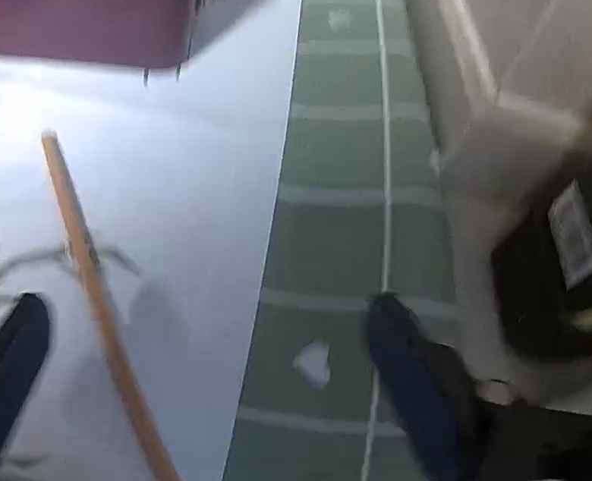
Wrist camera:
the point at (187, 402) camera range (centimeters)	15.6
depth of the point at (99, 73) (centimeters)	21.3
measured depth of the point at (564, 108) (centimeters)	19.0
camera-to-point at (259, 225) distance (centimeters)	19.4
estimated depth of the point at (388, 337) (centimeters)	9.9
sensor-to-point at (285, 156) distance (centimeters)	21.1
